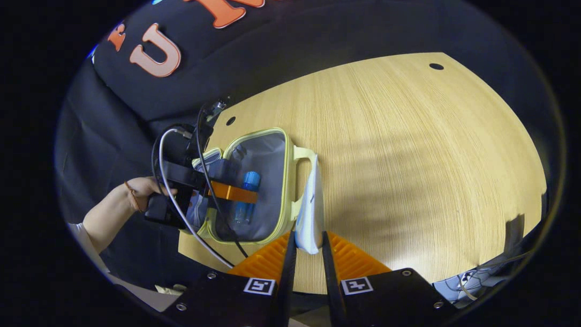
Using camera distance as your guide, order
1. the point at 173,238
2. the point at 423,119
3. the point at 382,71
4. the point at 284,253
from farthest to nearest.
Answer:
1. the point at 173,238
2. the point at 382,71
3. the point at 423,119
4. the point at 284,253

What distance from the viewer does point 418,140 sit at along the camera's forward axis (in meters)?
0.296

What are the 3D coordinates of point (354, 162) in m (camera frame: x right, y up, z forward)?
(0.137, 0.002, 0.353)

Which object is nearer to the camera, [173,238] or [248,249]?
[248,249]

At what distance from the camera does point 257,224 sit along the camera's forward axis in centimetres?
35.4

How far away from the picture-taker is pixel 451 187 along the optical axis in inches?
8.51

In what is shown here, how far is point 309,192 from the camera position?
132mm

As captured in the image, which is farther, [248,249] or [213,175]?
[213,175]

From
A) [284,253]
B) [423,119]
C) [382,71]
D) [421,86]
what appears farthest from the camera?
[382,71]

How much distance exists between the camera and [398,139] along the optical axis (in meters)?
0.323

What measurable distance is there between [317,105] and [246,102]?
1.281 ft

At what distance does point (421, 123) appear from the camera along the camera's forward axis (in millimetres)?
306

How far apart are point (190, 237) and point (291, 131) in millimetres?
545

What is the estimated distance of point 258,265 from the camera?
0.307 ft

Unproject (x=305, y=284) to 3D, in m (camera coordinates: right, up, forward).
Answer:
(0.023, -0.273, 0.260)

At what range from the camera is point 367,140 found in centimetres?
36.2

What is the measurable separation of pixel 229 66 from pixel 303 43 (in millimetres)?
288

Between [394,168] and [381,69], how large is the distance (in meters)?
0.419

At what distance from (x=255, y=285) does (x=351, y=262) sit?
0.204ft

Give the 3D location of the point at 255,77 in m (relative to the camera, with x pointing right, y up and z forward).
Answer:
(-0.149, 0.390, 0.603)

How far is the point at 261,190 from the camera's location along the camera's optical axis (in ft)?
1.312

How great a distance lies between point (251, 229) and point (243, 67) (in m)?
0.618

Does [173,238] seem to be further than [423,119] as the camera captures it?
Yes
